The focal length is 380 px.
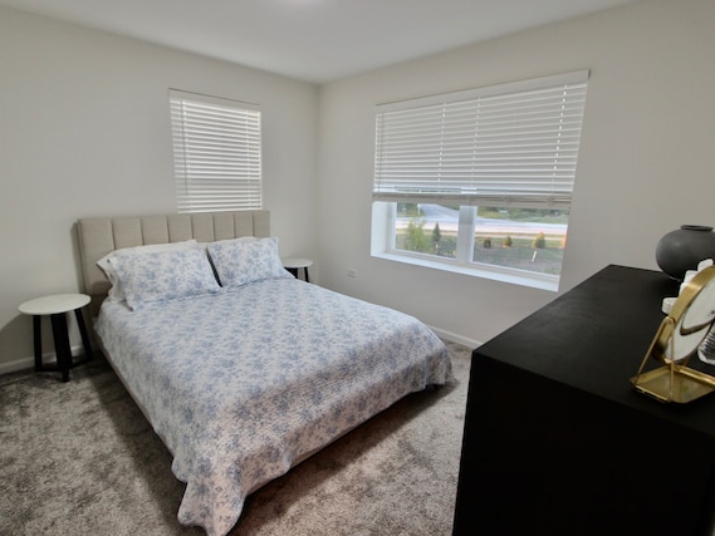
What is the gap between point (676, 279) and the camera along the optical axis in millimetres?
1667

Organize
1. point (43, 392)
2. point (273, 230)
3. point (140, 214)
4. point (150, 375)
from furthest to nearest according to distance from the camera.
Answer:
point (273, 230) → point (140, 214) → point (43, 392) → point (150, 375)

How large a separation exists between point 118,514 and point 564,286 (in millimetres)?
2839

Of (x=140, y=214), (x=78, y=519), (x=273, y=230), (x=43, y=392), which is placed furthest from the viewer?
(x=273, y=230)

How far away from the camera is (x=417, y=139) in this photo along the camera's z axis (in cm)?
328

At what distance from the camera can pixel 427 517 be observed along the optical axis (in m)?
1.60

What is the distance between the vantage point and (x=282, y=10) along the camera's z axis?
2.29 m

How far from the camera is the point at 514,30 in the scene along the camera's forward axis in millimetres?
2598

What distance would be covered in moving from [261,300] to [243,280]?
0.45 meters

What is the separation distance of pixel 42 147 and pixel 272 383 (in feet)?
7.74

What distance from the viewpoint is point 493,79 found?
2.79 m

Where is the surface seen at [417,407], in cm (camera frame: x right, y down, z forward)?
(37, 87, 236)

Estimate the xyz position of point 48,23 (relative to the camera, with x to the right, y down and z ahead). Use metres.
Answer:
(-2.03, -1.61, 2.41)

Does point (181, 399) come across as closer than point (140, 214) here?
Yes

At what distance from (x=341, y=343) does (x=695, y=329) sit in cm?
155

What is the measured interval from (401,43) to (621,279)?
2.20 meters

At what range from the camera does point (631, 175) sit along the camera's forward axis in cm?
233

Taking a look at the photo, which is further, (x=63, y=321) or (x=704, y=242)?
(x=63, y=321)

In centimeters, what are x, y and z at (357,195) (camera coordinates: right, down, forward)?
(-1, -73, 380)

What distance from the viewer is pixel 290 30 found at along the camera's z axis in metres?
2.58

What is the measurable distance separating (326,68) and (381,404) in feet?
9.54

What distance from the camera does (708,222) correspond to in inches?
83.9

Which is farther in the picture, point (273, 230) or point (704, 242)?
point (273, 230)
